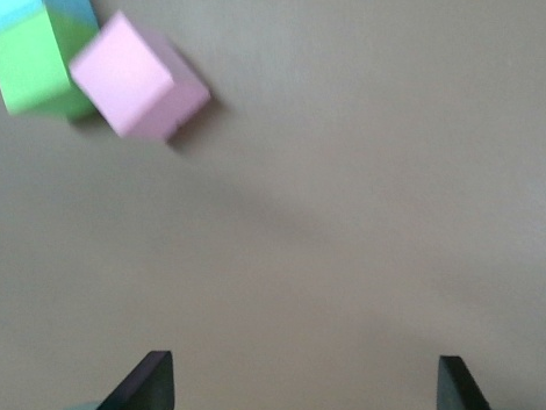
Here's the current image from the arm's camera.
wrist view, fingers at the pink cube, up or down?
Answer: To aim directly at the pink cube, the end effector must shift, in its own camera frame, up.
wrist view, fingers at the green block, up or down?
Answer: To aim directly at the green block, the end effector must shift, in its own camera frame, up.
What is the depth gap between the gripper fingertips and the pink cube, along the approach direction only?
Answer: Along the tool axis, the pink cube sits beyond the tool tip by 0.173 m.
The green block — how far ahead of the fingertips along the approach axis?
Answer: Only counting the approach direction, the green block is forward of the fingertip plane by 0.186 m.
